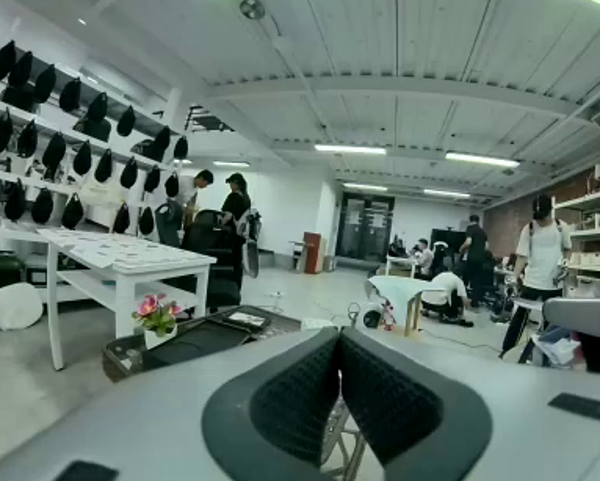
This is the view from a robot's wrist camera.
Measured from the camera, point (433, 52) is 1.62 m away.
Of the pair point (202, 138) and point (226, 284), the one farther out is point (202, 138).
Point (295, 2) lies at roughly 1.45 m from the camera.
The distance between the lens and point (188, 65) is 2.59 m.
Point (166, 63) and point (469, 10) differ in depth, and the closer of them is point (469, 10).
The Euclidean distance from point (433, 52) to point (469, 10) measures 0.60 m.
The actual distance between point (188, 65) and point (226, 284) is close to 2.88 m.
